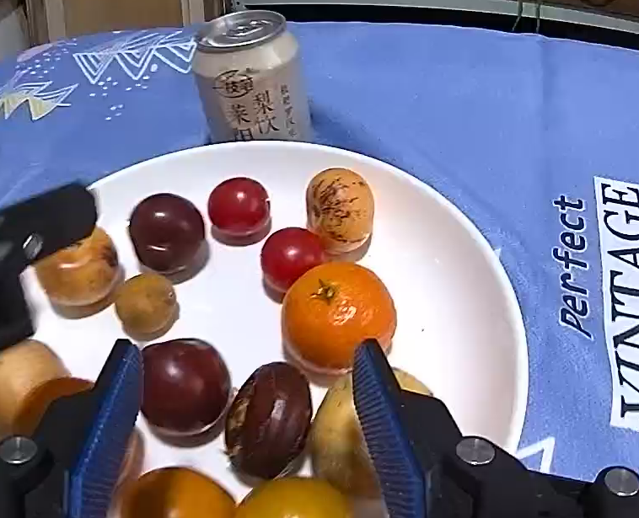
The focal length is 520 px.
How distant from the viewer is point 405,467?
3.19 inches

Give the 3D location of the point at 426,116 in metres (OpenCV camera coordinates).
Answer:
(0.074, -0.094, 0.336)

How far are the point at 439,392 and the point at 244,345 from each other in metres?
0.088

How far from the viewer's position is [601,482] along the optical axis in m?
0.072

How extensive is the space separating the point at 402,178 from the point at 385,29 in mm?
244

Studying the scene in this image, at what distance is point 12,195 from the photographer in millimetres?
329

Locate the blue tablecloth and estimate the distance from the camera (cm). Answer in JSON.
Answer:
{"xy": [542, 117], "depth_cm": 32.8}

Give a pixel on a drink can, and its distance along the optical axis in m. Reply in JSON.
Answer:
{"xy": [251, 79], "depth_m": 0.267}

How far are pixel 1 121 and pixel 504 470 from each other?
0.494 meters

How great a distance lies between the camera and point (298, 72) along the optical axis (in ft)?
0.931

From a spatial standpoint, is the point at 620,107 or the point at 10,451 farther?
the point at 620,107

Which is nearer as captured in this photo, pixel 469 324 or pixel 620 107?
pixel 469 324

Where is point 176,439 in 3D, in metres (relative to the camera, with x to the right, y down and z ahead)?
(-0.056, 0.074, 0.197)

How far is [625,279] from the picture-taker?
0.773ft

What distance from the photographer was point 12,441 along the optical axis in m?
0.072

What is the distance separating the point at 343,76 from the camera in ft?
1.237

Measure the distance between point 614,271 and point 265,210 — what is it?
0.186 metres

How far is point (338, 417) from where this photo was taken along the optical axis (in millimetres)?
161

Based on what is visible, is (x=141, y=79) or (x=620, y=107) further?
(x=141, y=79)
